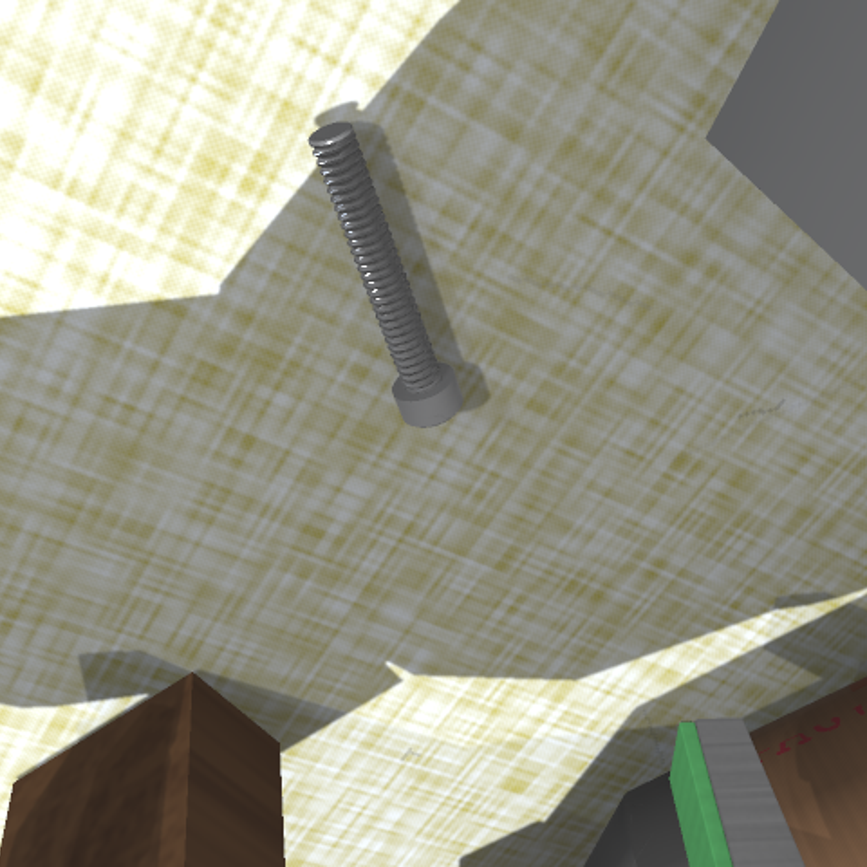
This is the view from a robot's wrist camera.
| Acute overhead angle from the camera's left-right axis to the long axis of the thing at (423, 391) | 73 degrees |
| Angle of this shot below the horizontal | 56 degrees |
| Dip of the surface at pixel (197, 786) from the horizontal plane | 90 degrees |
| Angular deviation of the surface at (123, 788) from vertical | 0 degrees |
